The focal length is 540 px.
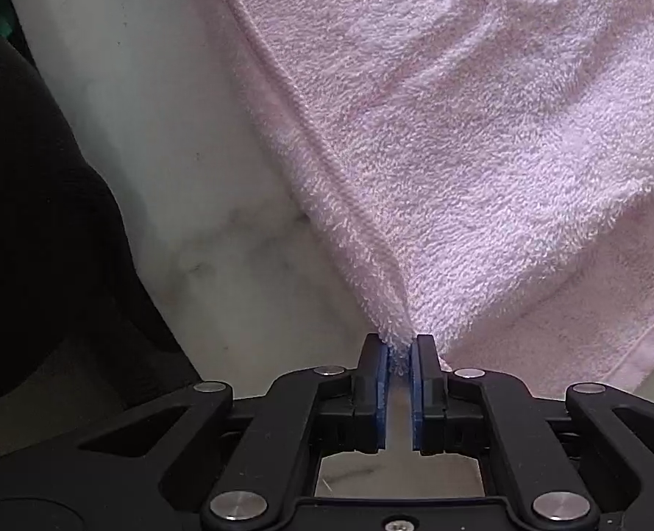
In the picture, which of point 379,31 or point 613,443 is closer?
point 613,443

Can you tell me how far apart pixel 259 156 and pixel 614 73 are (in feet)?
0.446

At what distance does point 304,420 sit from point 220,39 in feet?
0.471

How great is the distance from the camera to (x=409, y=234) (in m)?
0.185

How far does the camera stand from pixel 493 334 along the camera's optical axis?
188 millimetres

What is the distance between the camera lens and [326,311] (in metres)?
0.192

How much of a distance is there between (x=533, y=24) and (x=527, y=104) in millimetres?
31

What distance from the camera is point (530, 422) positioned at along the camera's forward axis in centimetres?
7.8

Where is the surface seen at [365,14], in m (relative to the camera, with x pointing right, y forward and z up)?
(0.012, 0.178, 0.087)

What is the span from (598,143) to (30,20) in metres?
0.228

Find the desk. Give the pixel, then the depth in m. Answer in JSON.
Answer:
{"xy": [110, 29], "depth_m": 0.183}

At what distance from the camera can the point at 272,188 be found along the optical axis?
0.187 m

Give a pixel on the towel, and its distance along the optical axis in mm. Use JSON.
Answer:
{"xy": [515, 1], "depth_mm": 175}

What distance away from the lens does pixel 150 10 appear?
0.596 ft

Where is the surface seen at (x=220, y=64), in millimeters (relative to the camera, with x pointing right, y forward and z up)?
(-39, 183, 70)

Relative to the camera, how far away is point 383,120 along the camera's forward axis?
0.597ft

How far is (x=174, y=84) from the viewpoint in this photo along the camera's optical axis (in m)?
0.185

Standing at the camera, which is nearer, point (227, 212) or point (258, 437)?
point (258, 437)

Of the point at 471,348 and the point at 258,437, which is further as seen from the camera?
the point at 471,348
